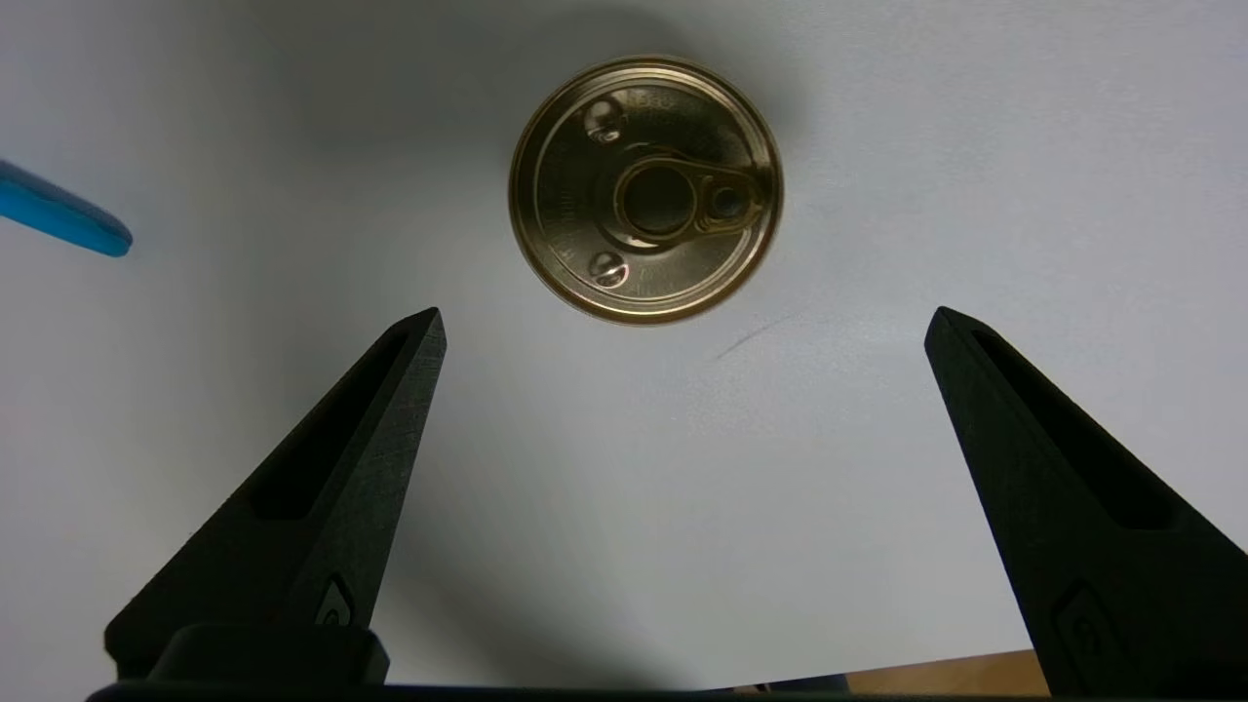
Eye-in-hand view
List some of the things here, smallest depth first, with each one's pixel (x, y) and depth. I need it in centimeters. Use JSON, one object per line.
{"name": "gold tin can", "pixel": [643, 189], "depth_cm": 15.4}
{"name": "blue pen", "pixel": [27, 199], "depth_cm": 18.0}

